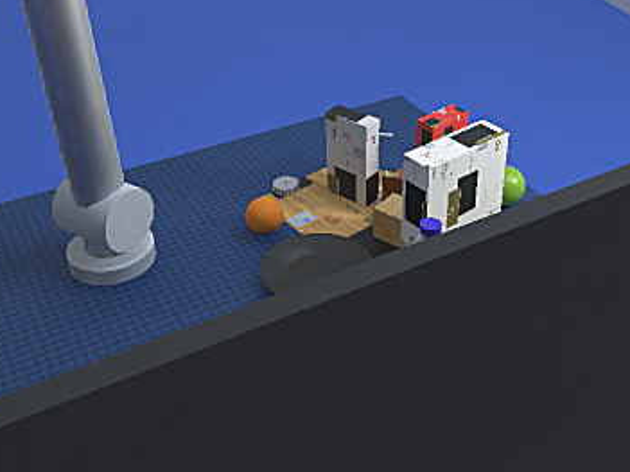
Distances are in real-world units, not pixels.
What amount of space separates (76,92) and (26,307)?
35.2cm

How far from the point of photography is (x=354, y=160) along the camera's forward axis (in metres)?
1.44

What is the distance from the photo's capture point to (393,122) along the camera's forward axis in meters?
1.74

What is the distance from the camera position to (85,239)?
132.3cm

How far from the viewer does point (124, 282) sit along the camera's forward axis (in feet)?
4.38

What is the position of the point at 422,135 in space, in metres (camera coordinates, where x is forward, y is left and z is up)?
(1.415, -0.188, 0.176)

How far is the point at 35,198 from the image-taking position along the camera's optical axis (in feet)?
5.05

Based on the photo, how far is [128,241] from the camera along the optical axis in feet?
4.30

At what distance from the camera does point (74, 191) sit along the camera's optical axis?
1263mm

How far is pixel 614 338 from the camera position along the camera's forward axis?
67.4 centimetres

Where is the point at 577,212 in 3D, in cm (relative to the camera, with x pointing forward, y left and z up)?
(56.0, -18.1, 1.7)

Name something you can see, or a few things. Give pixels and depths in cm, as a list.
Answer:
- box [352, 155]: 143.9 cm
- plate [309, 259]: 135.9 cm
